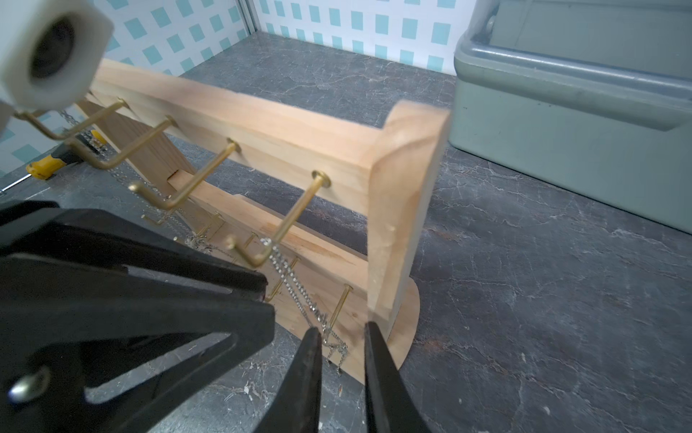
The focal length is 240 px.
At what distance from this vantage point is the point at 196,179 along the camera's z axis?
8.3 centimetres

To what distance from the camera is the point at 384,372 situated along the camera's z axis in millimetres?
70

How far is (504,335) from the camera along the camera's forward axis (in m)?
0.194

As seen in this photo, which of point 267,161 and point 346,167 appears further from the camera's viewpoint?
point 267,161

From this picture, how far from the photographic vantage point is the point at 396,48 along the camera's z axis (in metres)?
0.487

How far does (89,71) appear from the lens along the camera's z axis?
3.14 inches

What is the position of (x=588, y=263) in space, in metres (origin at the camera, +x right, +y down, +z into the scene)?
(0.223, 0.045, 0.216)

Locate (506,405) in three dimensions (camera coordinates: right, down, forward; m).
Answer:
(0.118, 0.129, 0.171)

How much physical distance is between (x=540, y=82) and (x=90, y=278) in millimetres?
291

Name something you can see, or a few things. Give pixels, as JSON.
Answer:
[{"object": "necklace", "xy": [296, 289]}]

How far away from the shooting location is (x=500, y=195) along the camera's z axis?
26.7 cm

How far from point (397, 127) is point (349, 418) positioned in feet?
0.667

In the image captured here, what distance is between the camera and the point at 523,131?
239 millimetres

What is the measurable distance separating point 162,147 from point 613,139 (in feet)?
1.210

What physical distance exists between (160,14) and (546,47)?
0.721 meters

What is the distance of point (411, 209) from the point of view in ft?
0.184

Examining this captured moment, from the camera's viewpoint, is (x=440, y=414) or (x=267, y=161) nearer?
(x=267, y=161)

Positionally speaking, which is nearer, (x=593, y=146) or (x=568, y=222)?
(x=593, y=146)
